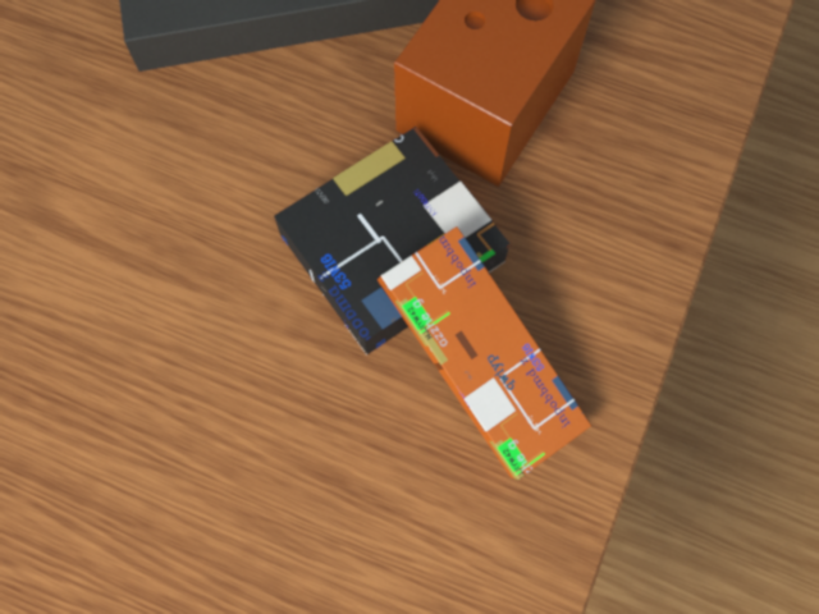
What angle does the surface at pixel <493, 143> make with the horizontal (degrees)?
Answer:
approximately 90 deg
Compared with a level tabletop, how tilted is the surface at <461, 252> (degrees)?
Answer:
approximately 15 deg
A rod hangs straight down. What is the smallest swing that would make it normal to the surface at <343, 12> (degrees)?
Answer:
approximately 90 deg
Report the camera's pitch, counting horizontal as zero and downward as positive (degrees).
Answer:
approximately 71 deg
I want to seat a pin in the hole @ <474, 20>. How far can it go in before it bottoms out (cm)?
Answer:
approximately 0.4 centimetres
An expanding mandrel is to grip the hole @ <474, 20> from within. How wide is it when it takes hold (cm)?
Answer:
approximately 1.2 centimetres
